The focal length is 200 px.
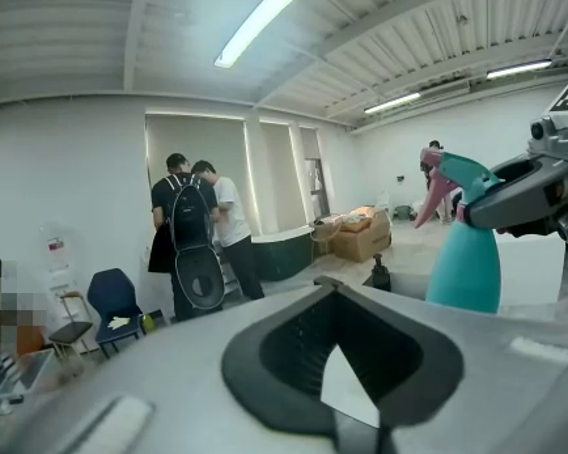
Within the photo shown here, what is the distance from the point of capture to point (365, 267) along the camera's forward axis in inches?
96.36

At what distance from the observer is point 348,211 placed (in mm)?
4460

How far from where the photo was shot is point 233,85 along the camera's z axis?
241.6 centimetres

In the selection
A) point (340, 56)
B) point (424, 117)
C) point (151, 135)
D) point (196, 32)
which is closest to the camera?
point (196, 32)

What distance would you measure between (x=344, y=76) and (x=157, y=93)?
8.560ft

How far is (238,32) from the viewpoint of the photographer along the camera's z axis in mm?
1094

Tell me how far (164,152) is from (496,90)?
5529 millimetres

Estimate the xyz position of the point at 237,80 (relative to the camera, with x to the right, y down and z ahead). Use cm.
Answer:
(-74.3, -196.0, 228.1)

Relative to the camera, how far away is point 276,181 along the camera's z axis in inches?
134.87

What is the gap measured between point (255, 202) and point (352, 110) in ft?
9.361

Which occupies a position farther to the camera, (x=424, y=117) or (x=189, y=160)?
(x=424, y=117)

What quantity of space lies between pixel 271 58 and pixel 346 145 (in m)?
3.060

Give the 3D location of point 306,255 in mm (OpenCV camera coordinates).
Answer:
(326, 427, 2911)

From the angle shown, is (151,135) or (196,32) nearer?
(196,32)

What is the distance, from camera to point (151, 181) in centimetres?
230.7

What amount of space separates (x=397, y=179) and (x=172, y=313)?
186.13 inches

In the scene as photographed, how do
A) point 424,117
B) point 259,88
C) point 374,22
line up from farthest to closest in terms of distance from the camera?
point 424,117 → point 259,88 → point 374,22

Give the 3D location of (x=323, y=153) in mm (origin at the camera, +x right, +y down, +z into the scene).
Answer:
(827, -1575, 3963)

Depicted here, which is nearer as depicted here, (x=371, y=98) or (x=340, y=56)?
(x=340, y=56)

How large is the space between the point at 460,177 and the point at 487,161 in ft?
14.610

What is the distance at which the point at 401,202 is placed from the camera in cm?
411.3

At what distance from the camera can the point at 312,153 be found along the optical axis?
391.1 centimetres

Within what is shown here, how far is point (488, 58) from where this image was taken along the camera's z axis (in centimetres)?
108.8
